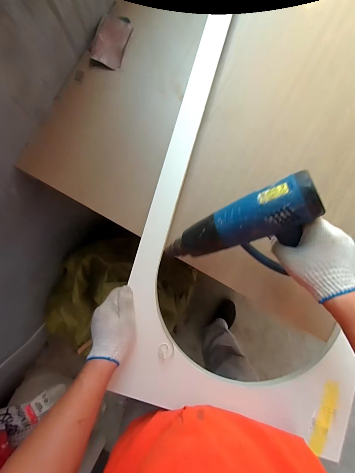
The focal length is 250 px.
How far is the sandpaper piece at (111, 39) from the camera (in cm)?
54.1
